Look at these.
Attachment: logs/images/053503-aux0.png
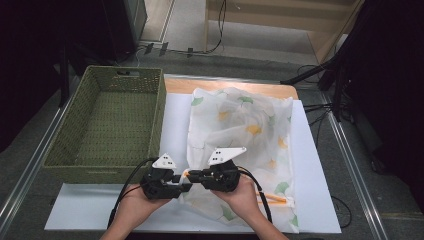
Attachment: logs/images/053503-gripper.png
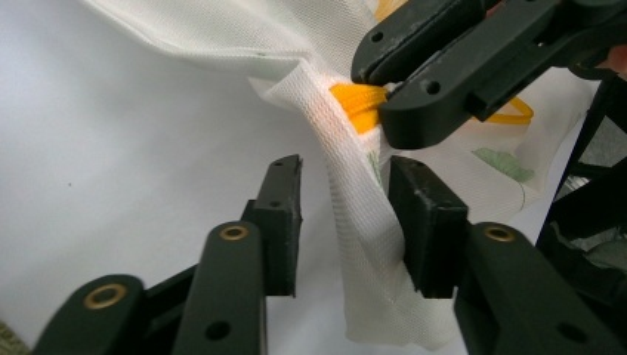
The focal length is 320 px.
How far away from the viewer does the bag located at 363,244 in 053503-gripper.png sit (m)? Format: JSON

{"estimate_m": 0.084}

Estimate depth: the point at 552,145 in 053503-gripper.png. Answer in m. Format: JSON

{"estimate_m": 0.225}

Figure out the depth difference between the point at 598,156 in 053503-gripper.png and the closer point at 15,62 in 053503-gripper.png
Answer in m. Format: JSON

{"estimate_m": 1.031}

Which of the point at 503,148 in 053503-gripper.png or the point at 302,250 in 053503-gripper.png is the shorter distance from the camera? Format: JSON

{"estimate": "point at 302,250 in 053503-gripper.png"}

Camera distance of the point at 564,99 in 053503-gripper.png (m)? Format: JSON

{"estimate_m": 0.247}

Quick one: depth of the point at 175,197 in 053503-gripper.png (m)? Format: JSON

{"estimate_m": 0.147}

